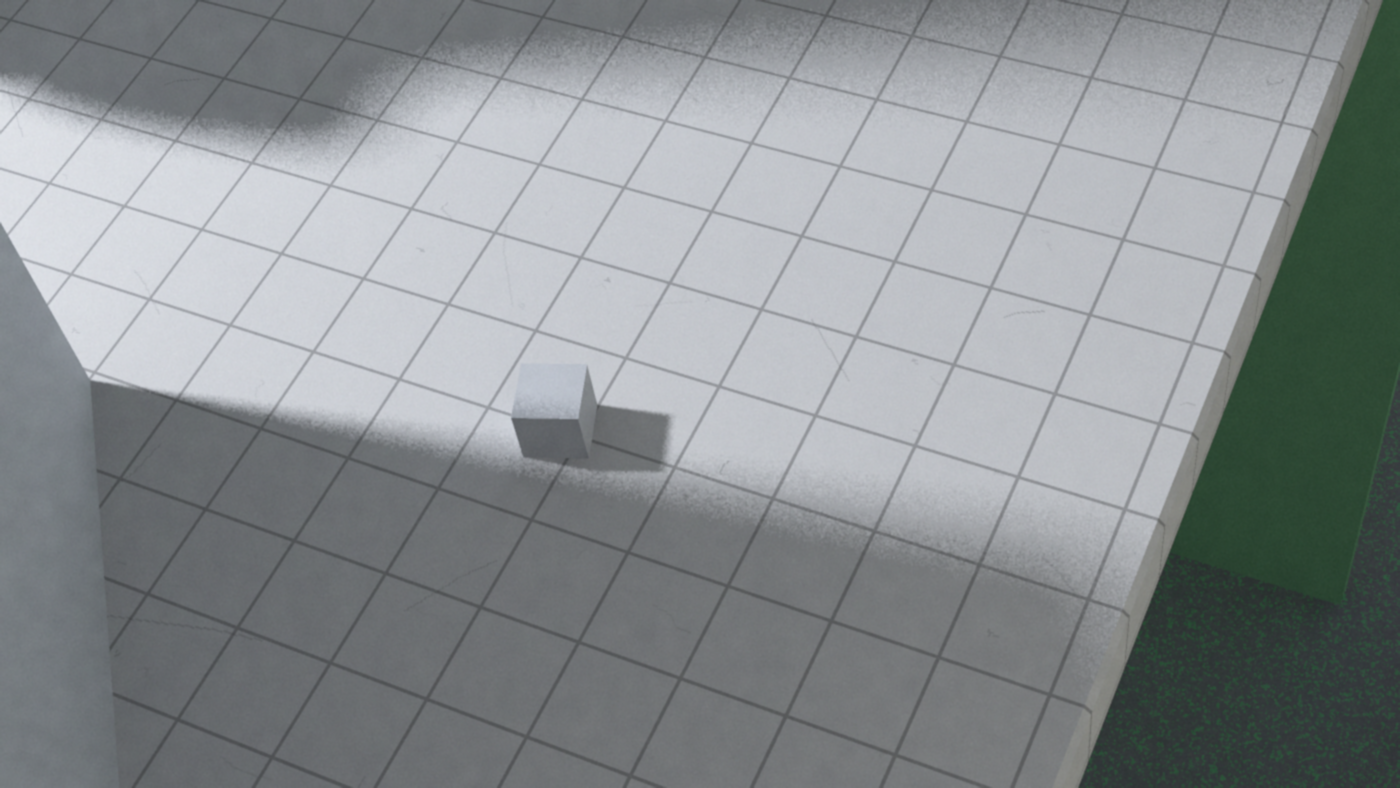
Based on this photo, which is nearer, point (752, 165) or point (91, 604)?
point (91, 604)

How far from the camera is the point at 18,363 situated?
55.4 centimetres

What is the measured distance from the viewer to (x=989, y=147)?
2.111ft

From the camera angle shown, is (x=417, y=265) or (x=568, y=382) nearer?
(x=568, y=382)

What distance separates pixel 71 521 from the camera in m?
0.57

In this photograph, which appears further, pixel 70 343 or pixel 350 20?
pixel 350 20

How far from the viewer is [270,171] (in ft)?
2.21

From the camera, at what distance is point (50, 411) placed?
57.4 centimetres

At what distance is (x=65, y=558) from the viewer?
551mm

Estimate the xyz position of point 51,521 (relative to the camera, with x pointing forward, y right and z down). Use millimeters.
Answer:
(546, -167, 33)

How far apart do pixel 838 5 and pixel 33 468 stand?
0.30 meters

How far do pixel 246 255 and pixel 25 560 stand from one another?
0.16m

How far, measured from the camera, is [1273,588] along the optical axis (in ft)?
5.31

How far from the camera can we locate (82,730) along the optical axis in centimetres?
52.6

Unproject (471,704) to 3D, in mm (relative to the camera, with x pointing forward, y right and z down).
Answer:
(549, -59, 80)

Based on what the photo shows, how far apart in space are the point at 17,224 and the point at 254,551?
0.522ft

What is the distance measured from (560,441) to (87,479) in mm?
134
